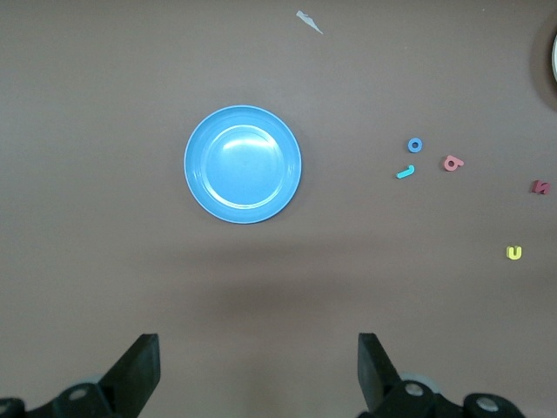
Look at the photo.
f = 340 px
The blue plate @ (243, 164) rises 2.0 centimetres from the table.
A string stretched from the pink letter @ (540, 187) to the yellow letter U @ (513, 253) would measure 12.8 centimetres.
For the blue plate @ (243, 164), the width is 19.8 centimetres.
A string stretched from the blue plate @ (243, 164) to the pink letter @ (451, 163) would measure 37.0 centimetres.
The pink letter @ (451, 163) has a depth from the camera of 59.9 centimetres.
